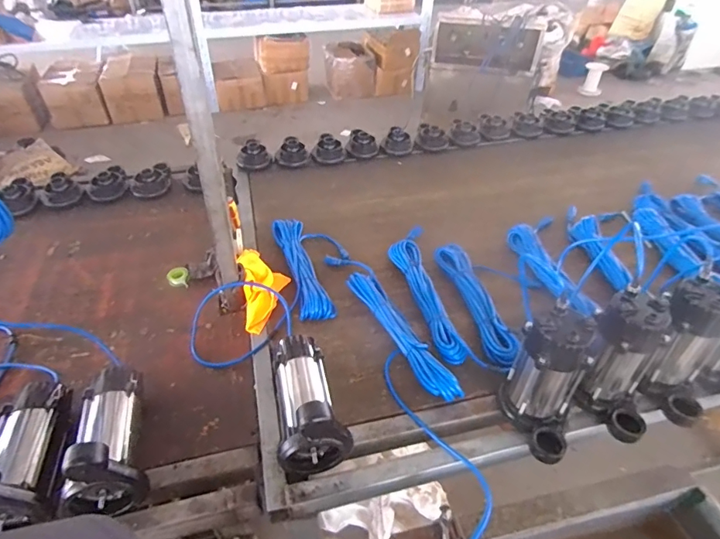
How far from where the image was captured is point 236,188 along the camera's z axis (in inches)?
55.68

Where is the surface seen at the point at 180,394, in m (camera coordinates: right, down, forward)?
(-0.351, 0.243, 0.855)

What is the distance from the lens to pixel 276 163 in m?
1.494

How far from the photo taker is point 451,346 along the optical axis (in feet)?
2.952

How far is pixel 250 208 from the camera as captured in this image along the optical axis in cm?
128.4

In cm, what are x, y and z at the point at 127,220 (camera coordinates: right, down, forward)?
(-67.4, -14.4, 126.3)

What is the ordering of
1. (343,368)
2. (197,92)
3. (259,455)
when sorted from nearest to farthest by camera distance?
1. (197,92)
2. (259,455)
3. (343,368)

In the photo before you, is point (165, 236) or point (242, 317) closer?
point (242, 317)

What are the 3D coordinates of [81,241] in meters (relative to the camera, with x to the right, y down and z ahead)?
(-0.758, -0.076, 1.185)

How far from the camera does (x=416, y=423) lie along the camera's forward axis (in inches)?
31.94

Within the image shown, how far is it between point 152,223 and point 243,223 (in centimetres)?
25.0

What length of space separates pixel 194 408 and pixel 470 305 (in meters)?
0.608

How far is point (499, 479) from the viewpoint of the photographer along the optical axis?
5.165 feet

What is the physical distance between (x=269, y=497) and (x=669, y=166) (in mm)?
1659

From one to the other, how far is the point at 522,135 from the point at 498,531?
1.382m

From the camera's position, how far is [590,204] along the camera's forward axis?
1319 mm

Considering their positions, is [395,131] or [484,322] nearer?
[484,322]

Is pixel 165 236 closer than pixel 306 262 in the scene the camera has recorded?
No

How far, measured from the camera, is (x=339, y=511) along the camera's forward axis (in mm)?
1205

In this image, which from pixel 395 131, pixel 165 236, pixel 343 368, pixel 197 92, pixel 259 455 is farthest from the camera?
pixel 395 131

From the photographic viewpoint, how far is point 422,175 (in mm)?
1463

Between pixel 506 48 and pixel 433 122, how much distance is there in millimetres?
537

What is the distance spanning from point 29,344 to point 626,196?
1720 millimetres
